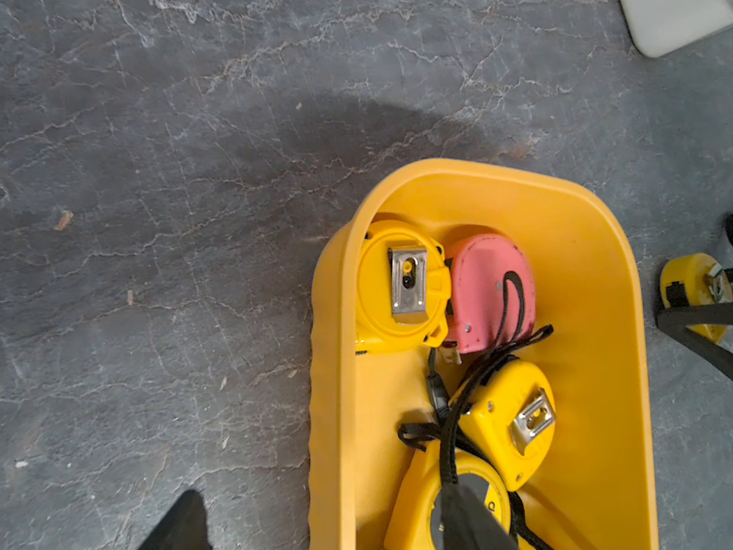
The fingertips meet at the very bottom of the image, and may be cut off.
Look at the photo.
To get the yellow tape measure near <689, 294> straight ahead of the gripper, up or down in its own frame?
You'd move down.

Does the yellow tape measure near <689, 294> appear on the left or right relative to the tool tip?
right

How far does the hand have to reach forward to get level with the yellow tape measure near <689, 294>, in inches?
It's 8.0in.

